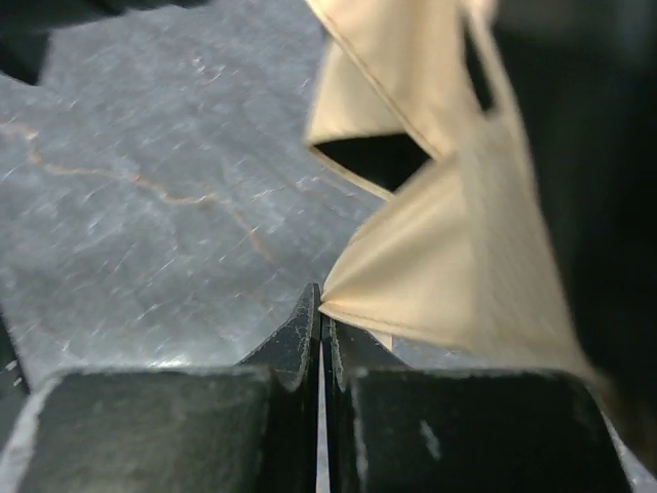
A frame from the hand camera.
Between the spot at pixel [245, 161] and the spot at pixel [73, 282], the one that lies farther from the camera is the spot at pixel [245, 161].
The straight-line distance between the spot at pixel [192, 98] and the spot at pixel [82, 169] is 0.119m.
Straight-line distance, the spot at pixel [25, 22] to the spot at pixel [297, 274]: 0.243m.
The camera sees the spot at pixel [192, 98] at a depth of 0.382m.
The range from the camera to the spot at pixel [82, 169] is 0.334m.
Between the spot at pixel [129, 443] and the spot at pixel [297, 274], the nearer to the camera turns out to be the spot at pixel [129, 443].
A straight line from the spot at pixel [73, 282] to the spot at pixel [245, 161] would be 0.168m long.
